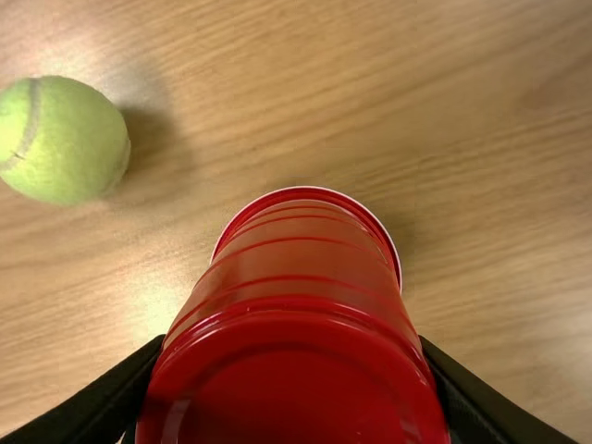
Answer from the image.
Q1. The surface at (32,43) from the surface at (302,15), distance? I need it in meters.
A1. ~0.165 meters

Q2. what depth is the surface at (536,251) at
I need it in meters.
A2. ~0.204 meters

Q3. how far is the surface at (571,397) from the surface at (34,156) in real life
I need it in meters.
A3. ~0.316 meters

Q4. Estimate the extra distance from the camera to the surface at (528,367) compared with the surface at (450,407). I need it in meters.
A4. ~0.134 meters

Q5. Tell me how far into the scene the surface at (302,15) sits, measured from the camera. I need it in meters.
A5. ~0.201 meters

